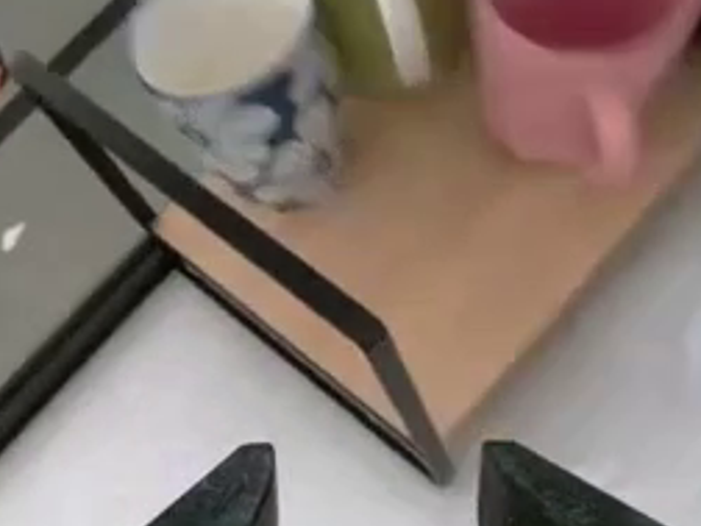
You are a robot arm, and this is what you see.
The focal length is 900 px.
1. Which of pixel (215, 54) and pixel (70, 207) is at the front, depth-wise?
pixel (215, 54)
2. Quick one: depth of pixel (246, 190), in centimeters? Number only.
43.6
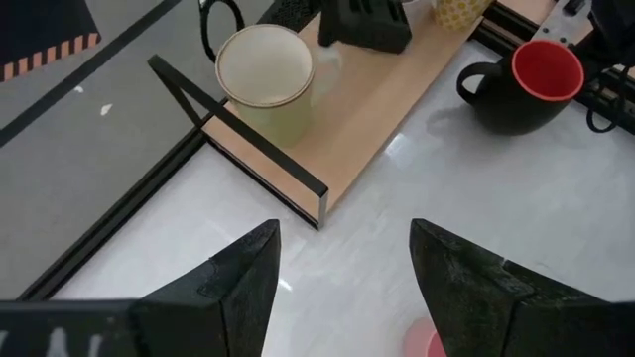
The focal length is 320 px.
3. Which of pixel (66, 121) and pixel (587, 92) is at the front, depth-wise?
pixel (587, 92)
4. Quick one: depth of pixel (323, 237), in centimeters? Number only.
42.1
